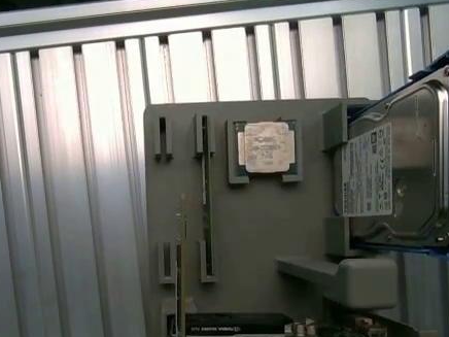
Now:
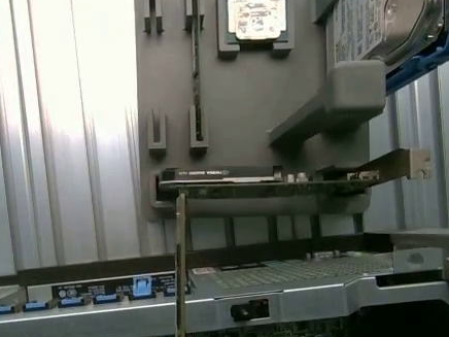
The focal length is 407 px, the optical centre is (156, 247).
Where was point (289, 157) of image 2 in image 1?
[296, 286]
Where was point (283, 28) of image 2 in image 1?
[292, 161]
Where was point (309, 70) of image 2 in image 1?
[317, 199]
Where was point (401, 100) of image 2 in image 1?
hidden
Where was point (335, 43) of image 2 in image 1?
[343, 182]
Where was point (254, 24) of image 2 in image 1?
[264, 157]
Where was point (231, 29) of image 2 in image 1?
[240, 161]
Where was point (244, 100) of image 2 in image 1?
[253, 228]
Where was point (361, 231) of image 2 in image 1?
out of view
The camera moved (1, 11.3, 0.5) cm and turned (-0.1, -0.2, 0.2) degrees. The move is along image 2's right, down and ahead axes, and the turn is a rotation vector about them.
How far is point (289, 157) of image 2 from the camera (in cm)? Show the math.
Same point in image 1: (296, 286)
Lens distortion: small
Corrected for the turn = (296, 286) rotated by (0.1, 0.2, -0.2) degrees = (298, 285)
Disparity in y = 285 - 157 = 128 px
Pixels from centre = 285 - 247 = 38 px
Depth = (focal length * move down - pixels from centre * move ahead) / disparity = (407 * 11.3 - 38 * 0.5) / 128 = (4599.1 - 19) / 128 = 4580.1 / 128 = 35.8 cm
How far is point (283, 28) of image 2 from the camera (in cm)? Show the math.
Same point in image 1: (292, 161)
Lens distortion: small
Corrected for the turn = (292, 161) rotated by (0.1, 0.2, -0.2) degrees = (293, 160)
Disparity in y = 160 - 28 = 132 px
Pixels from centre = 160 - 247 = -87 px
Depth = (focal length * move down - pixels from centre * move ahead) / disparity = (407 * 11.3 - (-87) * 0.5) / 132 = (4599.1 - (-43.5)) / 132 = 4642.6 / 132 = 35.2 cm
